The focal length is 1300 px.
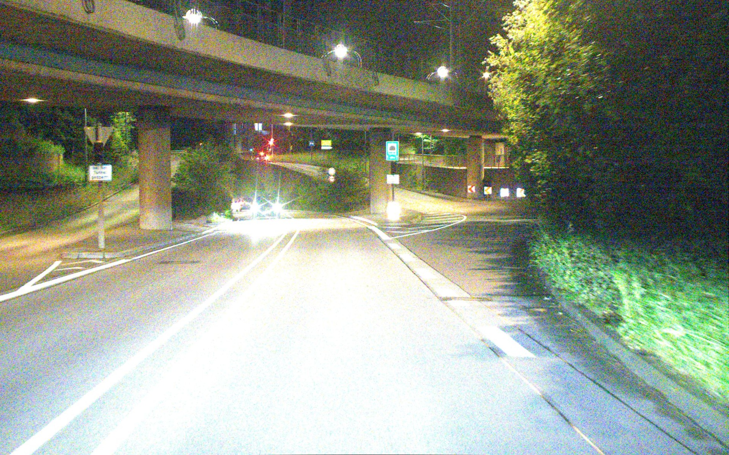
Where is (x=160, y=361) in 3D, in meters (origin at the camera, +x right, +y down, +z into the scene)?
(-1.93, 1.32, 12.45)

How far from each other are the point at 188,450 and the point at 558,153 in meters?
11.4

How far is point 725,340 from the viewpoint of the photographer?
9.28 meters

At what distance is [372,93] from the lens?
62.3 metres

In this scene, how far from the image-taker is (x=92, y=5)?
33.0 meters

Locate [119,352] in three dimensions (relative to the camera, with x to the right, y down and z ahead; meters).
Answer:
(-2.44, 1.30, 13.08)

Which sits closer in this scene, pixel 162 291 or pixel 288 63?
pixel 162 291

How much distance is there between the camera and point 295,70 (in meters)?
50.3

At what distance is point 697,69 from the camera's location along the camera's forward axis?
1184 cm

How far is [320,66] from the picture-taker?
5357 cm

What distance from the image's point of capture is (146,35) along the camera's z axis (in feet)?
120

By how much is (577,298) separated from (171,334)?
5977 millimetres

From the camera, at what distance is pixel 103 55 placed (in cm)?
3820

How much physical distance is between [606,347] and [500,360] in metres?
1.61

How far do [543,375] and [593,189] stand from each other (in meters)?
7.43

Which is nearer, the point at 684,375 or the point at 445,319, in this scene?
the point at 684,375

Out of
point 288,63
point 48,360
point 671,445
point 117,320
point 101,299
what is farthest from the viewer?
point 288,63

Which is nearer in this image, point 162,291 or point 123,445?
point 123,445

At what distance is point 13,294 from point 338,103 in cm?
4197

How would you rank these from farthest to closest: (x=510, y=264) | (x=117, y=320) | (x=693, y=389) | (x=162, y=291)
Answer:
1. (x=510, y=264)
2. (x=162, y=291)
3. (x=117, y=320)
4. (x=693, y=389)

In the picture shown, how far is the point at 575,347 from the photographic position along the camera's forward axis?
537 inches

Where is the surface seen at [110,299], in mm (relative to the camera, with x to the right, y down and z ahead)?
(-3823, 1154, 19768)

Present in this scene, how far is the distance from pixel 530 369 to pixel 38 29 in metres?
23.8
